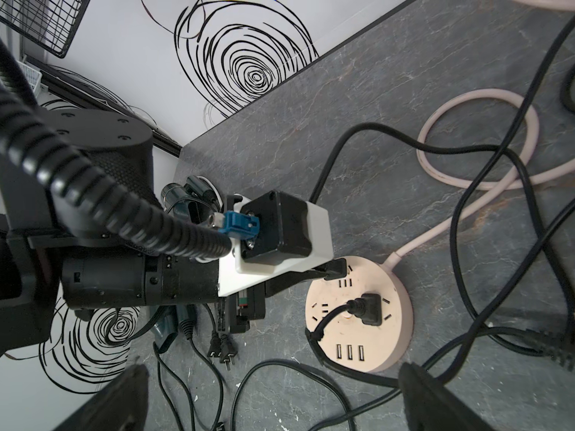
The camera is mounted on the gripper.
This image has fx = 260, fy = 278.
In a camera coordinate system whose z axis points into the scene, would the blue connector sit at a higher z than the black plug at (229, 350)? no
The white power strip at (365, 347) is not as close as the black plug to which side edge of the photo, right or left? left
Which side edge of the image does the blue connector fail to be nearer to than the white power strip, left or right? right
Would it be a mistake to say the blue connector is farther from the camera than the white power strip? yes
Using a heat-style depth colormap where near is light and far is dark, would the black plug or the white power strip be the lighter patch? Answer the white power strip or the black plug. the white power strip
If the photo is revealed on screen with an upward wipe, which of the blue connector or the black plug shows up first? the black plug
